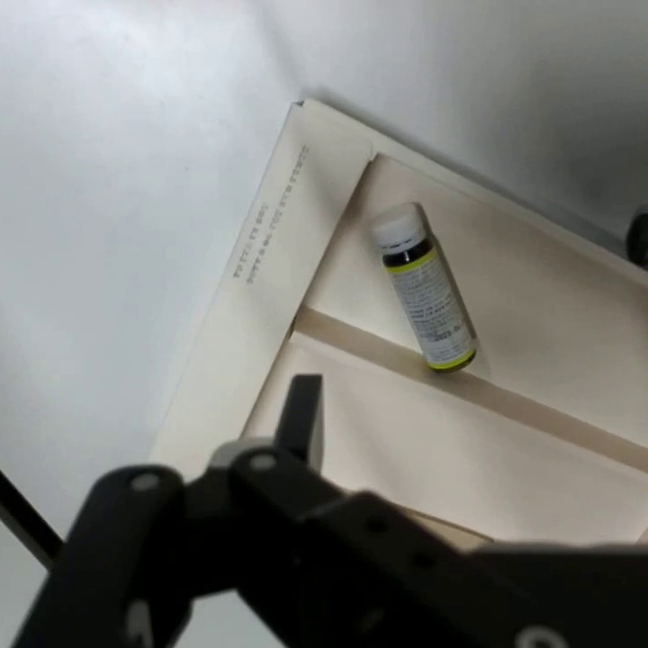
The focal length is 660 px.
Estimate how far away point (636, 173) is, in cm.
30.1
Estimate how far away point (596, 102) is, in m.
0.29
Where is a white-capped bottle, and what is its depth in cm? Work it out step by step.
Pixel: (431, 301)
Edges: (391, 207), (460, 369)
Size in the image = sqrt((460 - 391)^2 + (369 - 207)^2) = 176 px
Real size ≈ 8.1 cm
Distance = focal length * real size / size in the image = 660 * 8.1 / 176 = 30.4 cm
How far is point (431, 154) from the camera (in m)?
0.29
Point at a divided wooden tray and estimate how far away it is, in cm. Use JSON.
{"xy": [566, 337], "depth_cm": 33.0}
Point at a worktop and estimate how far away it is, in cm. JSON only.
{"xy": [89, 171], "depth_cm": 28.3}
